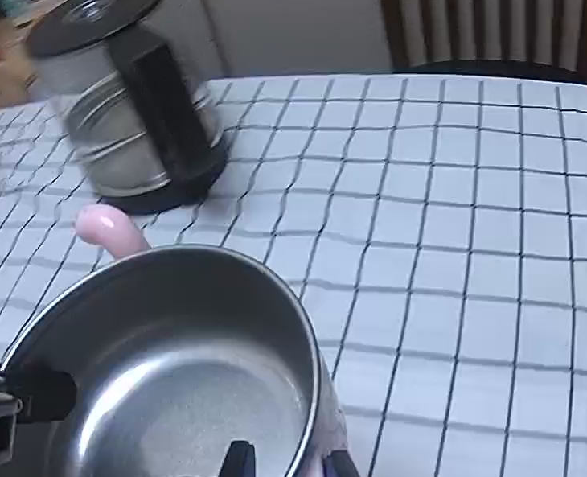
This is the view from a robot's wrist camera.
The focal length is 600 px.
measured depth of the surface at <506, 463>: 0.311 m
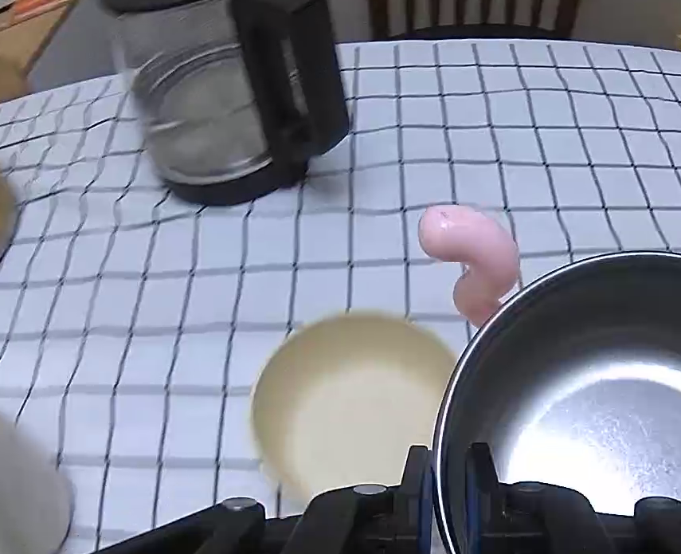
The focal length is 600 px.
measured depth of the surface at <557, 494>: 0.096 m
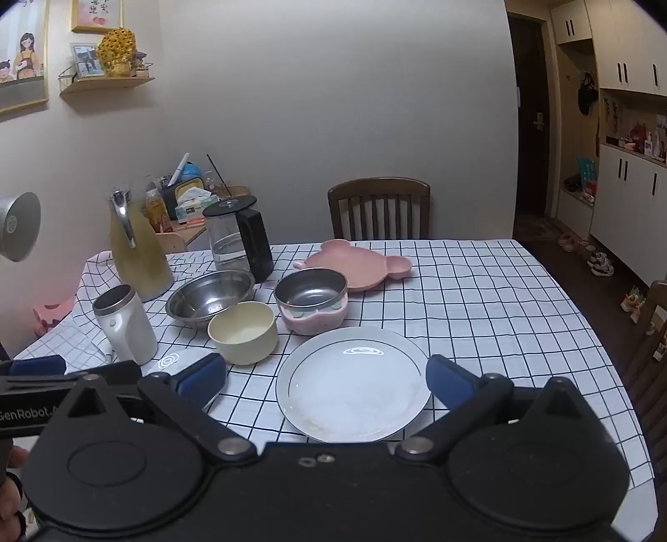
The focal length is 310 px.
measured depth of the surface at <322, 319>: 0.461 m
